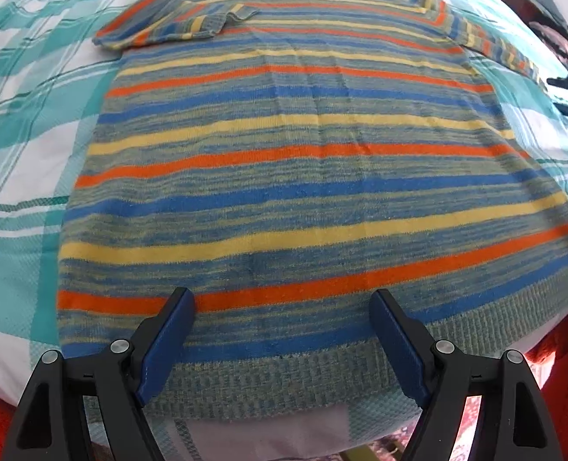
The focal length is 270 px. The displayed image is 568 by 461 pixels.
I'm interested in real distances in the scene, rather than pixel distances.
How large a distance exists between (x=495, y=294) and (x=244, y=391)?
5.77 inches

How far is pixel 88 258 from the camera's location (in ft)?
0.38

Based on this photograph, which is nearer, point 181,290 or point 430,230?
point 181,290

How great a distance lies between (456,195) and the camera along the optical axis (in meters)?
0.14

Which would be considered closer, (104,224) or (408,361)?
(408,361)

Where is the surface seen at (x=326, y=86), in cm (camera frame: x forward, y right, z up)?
(17.0, 3.0, 10.2)

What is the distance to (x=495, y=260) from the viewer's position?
12.7 cm

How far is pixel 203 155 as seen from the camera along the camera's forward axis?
14.5cm

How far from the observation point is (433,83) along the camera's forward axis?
7.18 inches

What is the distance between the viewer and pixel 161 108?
0.16 metres

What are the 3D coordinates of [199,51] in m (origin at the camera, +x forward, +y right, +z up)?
(0.181, -0.071, 0.151)

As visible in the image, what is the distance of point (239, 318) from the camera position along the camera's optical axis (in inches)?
4.54

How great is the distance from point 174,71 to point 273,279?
174mm

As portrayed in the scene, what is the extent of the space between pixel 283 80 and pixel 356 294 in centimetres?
15.0

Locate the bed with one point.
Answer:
(1, 141)

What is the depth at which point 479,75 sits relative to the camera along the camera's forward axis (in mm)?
185

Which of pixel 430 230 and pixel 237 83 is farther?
pixel 237 83

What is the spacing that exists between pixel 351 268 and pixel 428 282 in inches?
1.71
